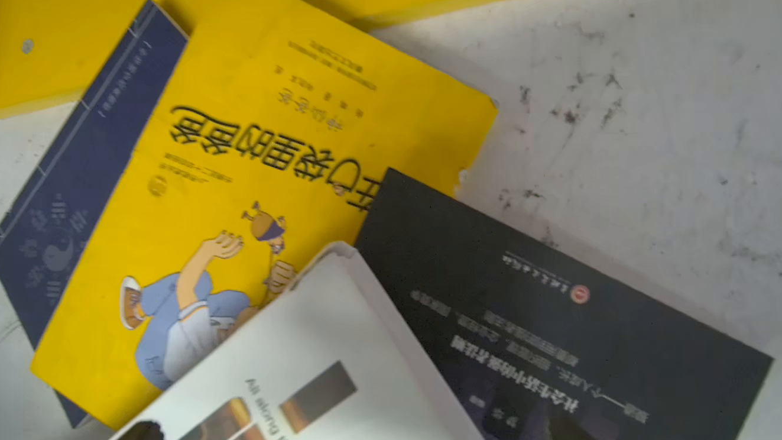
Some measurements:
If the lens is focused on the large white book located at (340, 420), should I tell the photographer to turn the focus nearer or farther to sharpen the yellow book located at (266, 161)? farther
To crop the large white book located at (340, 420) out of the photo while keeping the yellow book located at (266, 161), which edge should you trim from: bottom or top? bottom
